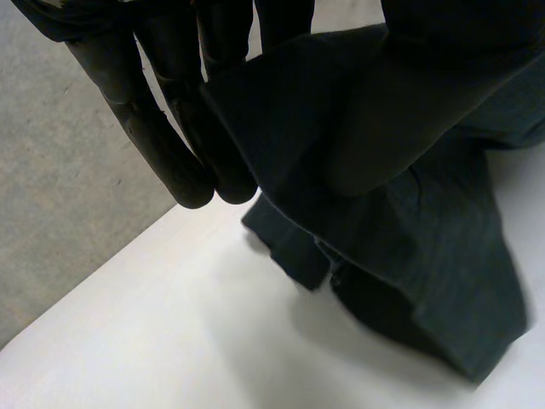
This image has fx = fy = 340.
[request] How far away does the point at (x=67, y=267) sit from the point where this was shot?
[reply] about 58.9 cm
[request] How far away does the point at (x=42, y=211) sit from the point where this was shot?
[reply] about 54.3 cm
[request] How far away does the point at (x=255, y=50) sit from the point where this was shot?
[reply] about 65.2 cm
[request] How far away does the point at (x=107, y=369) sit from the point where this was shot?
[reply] about 41.4 cm
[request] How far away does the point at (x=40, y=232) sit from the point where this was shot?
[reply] about 55.1 cm
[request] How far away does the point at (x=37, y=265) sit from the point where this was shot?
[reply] about 56.3 cm
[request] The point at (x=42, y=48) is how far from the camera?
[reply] about 48.3 cm
